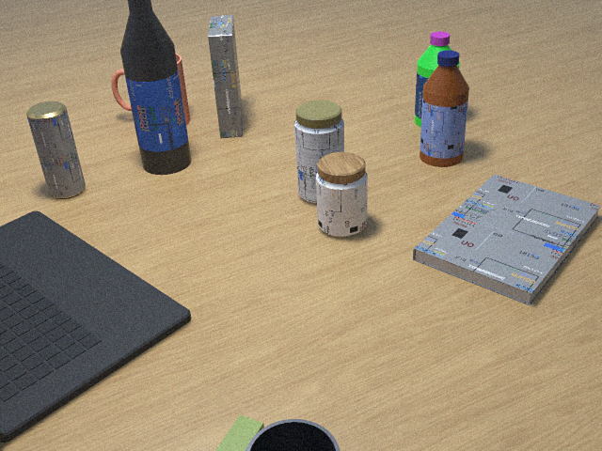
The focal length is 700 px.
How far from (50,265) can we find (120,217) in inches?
5.38

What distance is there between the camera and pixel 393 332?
758 millimetres

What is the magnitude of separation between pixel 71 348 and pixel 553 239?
57.2 cm

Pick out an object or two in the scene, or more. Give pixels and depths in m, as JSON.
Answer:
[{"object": "book", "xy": [508, 237], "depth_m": 0.864}, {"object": "can", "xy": [56, 149], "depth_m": 0.977}, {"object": "jar", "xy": [341, 194], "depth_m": 0.868}, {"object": "box", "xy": [226, 75], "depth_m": 1.105}]

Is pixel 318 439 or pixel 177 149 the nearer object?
pixel 318 439

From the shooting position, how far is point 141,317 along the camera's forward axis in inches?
30.70

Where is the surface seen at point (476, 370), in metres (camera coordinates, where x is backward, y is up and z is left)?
(-0.706, -0.146, -0.176)

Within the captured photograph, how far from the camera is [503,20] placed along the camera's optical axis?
1.60m

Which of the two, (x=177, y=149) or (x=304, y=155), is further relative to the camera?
(x=177, y=149)

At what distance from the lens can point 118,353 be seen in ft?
2.40

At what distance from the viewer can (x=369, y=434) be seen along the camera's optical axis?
0.65 meters

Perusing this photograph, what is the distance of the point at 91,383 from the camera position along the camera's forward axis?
708 millimetres

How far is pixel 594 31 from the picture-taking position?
1.51m

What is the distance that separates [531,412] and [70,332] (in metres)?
0.48

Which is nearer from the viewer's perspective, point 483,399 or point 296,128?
point 483,399

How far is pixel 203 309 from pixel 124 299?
92mm

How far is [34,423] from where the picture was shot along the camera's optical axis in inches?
26.41

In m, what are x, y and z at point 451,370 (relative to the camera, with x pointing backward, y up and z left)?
(-0.708, -0.146, -0.151)
